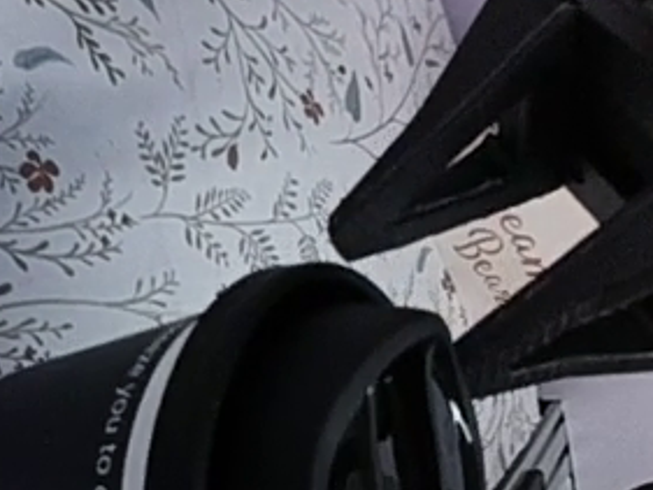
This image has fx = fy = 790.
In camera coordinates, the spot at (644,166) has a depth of 19.5 cm.
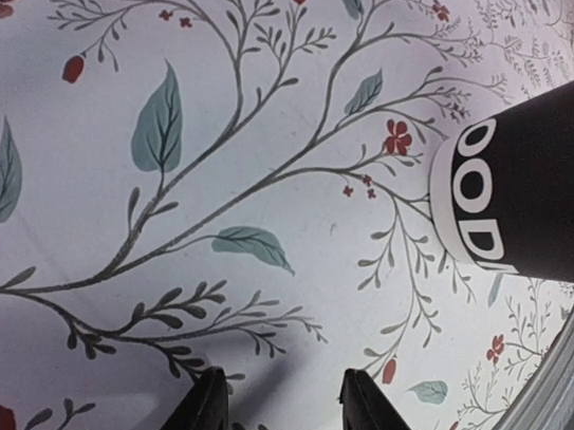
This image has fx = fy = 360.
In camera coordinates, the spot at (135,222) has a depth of 8.9 cm.
